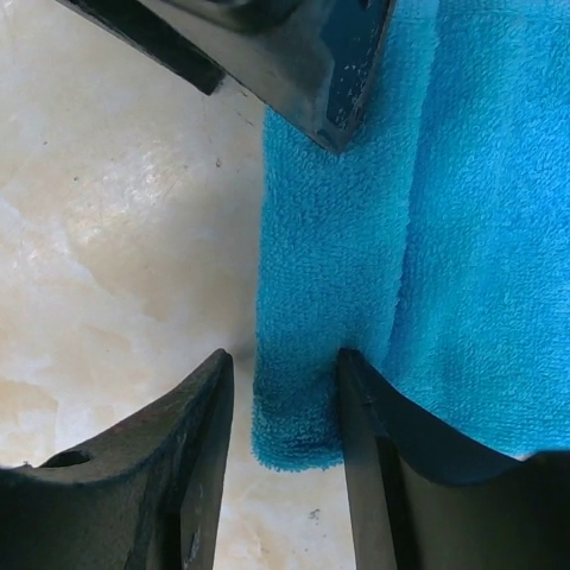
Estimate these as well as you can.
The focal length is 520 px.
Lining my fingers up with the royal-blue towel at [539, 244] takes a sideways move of 69 mm right.
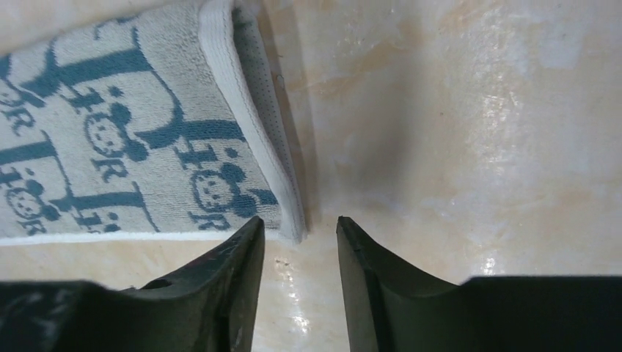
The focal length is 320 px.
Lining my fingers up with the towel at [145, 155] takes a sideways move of 89 mm left.
